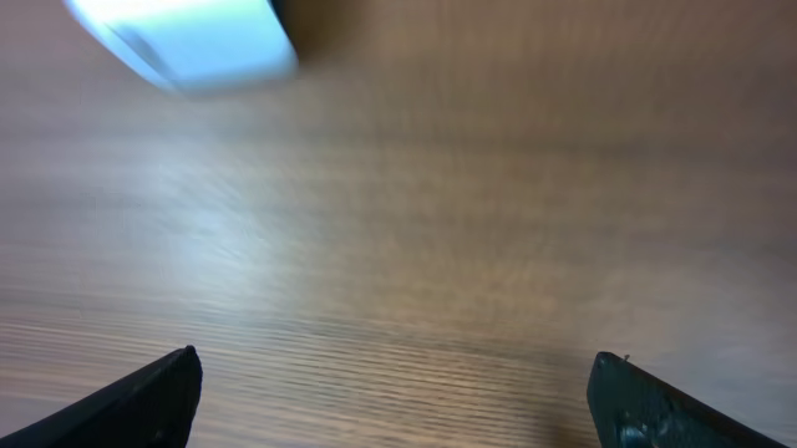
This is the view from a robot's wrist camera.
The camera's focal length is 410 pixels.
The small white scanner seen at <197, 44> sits 7.5in from the gripper's fingertips.
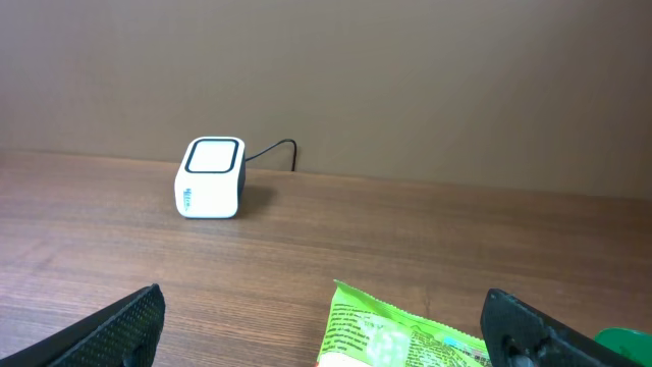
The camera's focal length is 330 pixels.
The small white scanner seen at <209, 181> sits 15.9in from the gripper's fingertips.
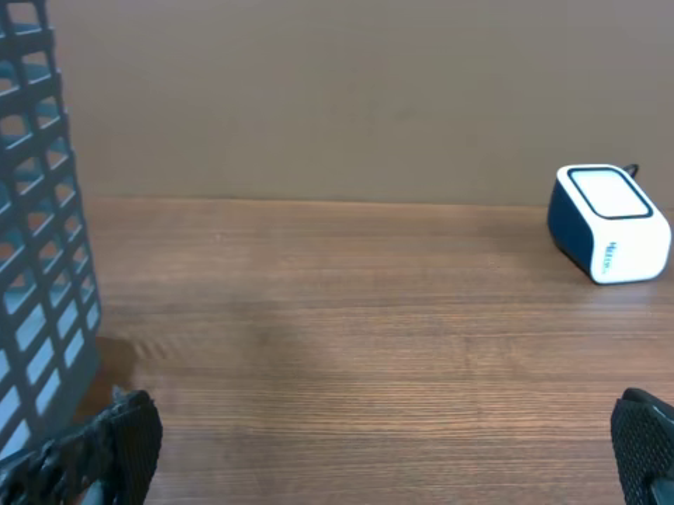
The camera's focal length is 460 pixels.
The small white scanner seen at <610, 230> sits 16.4in from the gripper's fingertips.
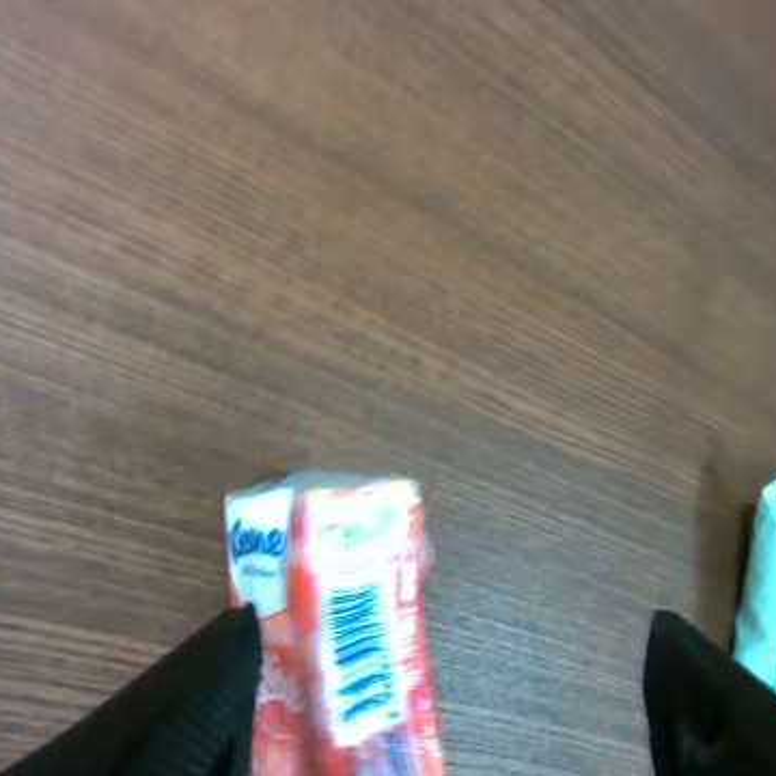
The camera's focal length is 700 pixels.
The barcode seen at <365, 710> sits 1.8in from the gripper's fingertips.
